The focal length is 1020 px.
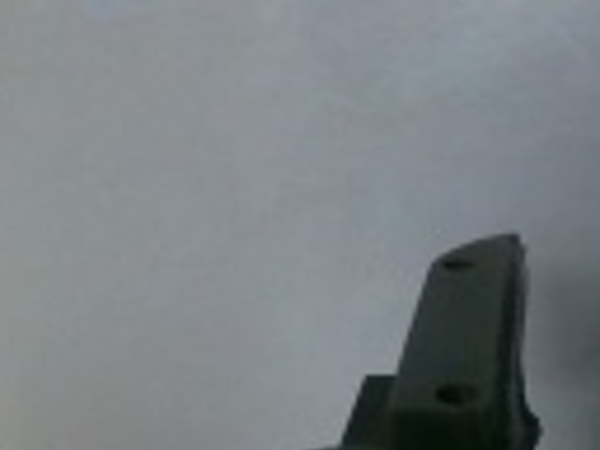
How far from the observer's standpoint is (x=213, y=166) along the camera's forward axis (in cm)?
11.8

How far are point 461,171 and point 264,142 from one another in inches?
0.95

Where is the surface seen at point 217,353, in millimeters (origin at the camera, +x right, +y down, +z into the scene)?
(-9, 15, 119)

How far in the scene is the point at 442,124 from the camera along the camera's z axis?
10.0 cm

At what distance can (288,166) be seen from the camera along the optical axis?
11.1 cm

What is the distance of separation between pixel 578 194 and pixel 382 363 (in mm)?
27

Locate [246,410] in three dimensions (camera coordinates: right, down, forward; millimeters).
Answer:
(-5, 21, 117)

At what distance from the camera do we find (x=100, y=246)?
13.0cm

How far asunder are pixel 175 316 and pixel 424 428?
57 millimetres

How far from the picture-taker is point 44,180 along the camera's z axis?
135mm

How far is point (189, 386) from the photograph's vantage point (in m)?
0.122

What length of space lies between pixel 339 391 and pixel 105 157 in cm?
4.1

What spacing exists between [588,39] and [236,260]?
46 millimetres

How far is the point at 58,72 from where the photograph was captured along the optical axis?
0.133 metres

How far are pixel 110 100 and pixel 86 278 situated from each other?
0.022 metres

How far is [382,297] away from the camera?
0.104 m

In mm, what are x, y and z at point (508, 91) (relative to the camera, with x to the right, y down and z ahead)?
(20, -13, 96)

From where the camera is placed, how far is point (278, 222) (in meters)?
0.113
